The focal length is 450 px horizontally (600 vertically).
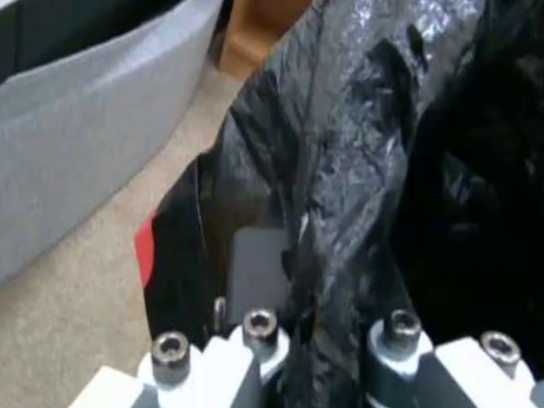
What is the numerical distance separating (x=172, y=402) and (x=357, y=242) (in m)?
0.047

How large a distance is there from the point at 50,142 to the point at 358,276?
0.475 m

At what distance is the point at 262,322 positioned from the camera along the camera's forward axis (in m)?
0.099

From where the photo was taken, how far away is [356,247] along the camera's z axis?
0.329 ft

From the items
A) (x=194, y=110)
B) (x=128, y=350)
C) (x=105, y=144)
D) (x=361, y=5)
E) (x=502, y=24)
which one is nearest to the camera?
(x=361, y=5)

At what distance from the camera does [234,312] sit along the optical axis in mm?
104

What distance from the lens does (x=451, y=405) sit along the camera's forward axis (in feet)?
0.260

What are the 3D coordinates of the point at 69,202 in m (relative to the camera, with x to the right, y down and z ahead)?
(-0.259, -0.002, 0.572)

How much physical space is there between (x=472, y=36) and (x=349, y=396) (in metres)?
0.081

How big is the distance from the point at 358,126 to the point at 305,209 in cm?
2.0

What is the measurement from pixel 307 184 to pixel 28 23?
42.0 centimetres

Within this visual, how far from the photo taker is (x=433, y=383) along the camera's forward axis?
0.277ft

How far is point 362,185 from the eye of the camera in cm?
10.5

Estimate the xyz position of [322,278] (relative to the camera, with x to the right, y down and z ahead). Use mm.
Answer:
(11, 12, 97)

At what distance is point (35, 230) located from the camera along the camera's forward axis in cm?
52.8

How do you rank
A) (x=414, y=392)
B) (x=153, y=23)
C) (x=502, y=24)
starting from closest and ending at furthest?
(x=414, y=392) → (x=502, y=24) → (x=153, y=23)

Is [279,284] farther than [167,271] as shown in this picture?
No

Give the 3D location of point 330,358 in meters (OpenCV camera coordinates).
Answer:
(0.012, 0.024, 0.094)

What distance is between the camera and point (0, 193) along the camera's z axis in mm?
447

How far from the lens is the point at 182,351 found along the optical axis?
0.292 feet

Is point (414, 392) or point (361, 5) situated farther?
point (361, 5)

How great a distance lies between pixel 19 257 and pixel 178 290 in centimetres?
45.5

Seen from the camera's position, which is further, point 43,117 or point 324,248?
point 43,117
